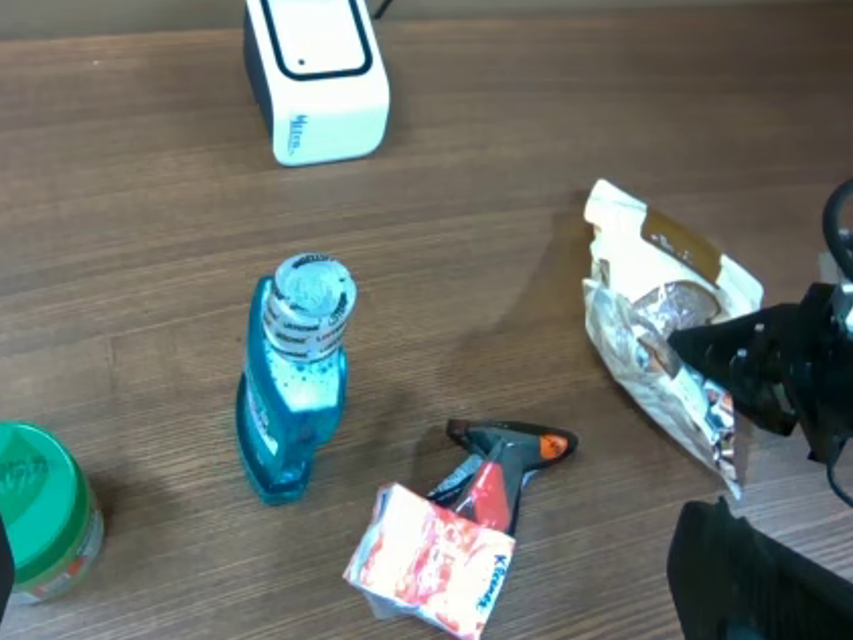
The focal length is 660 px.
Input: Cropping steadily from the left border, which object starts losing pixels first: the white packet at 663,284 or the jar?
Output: The jar
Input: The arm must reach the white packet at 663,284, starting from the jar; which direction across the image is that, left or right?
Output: Right
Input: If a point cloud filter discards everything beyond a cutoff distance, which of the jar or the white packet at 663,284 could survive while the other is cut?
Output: The jar
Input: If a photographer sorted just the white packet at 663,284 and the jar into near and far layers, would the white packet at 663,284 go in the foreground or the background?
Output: The background
